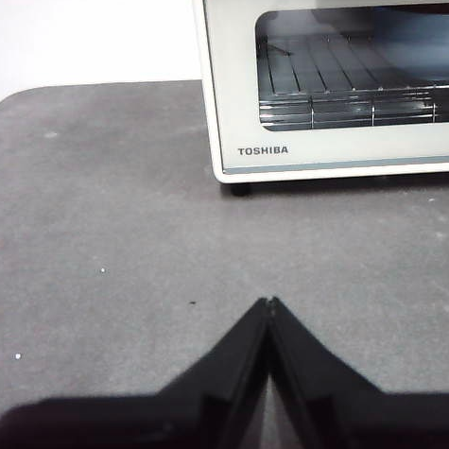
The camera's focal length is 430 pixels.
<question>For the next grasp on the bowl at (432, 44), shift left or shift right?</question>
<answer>right</answer>
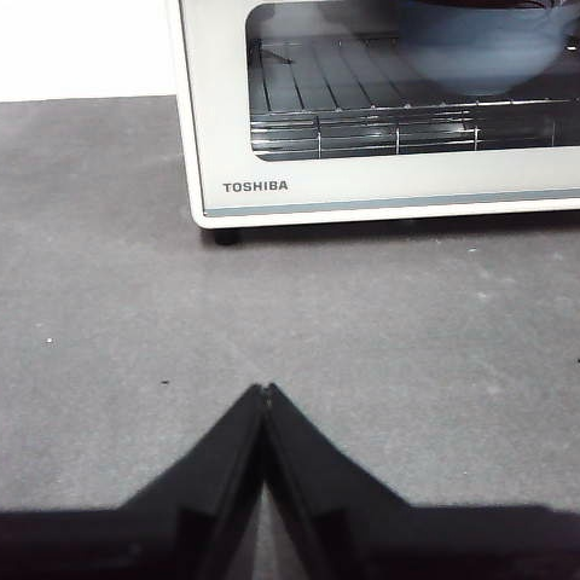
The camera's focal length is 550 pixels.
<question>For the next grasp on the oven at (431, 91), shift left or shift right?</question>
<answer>right</answer>
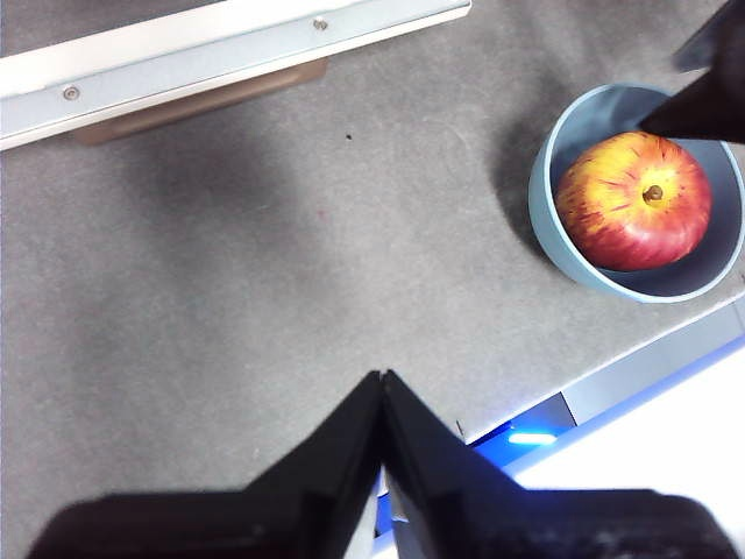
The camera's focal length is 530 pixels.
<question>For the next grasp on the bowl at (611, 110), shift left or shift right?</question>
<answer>right</answer>
